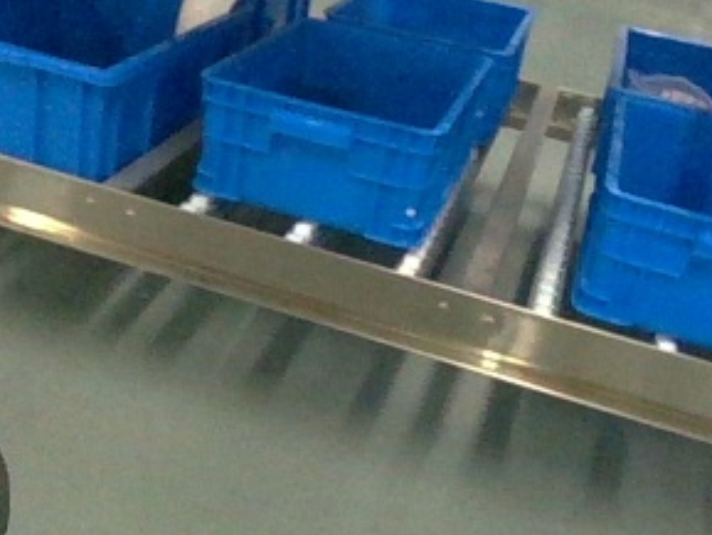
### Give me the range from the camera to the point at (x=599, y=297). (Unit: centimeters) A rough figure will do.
That's 119 centimeters.

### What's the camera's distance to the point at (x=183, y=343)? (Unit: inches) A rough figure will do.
Somewhere near 62 inches.

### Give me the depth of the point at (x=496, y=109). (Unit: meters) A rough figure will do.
Somewhere near 1.70 meters.

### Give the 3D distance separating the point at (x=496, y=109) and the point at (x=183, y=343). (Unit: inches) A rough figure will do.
About 26 inches apart.

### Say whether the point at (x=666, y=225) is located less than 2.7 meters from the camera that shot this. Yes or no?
yes

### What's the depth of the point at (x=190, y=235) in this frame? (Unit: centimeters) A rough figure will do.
Depth: 123 centimeters.

